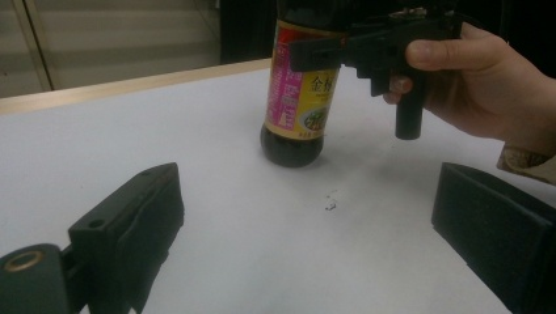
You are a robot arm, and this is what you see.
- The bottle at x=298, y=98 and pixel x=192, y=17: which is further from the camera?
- Pixel x=192, y=17.
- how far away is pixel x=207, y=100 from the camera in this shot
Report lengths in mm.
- 398 millimetres.
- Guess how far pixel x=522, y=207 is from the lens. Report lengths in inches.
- 2.6 inches.
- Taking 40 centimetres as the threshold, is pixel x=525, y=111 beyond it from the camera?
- No.
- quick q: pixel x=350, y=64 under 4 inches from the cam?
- No.
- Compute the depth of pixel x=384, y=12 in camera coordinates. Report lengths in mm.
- 254 millimetres.
